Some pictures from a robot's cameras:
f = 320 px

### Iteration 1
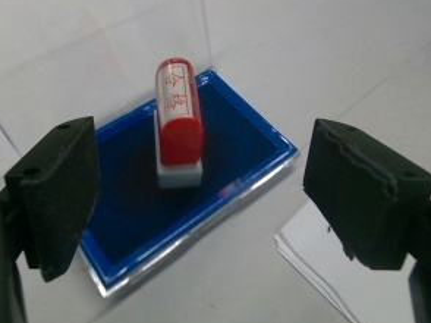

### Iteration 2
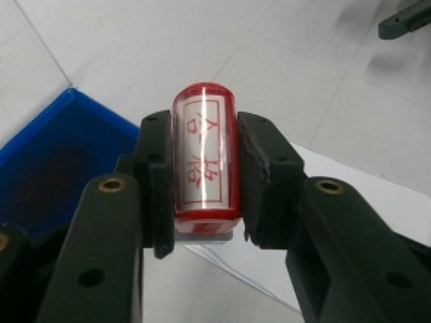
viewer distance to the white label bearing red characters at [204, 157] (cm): 10.0
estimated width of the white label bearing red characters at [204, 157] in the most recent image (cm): 1.4
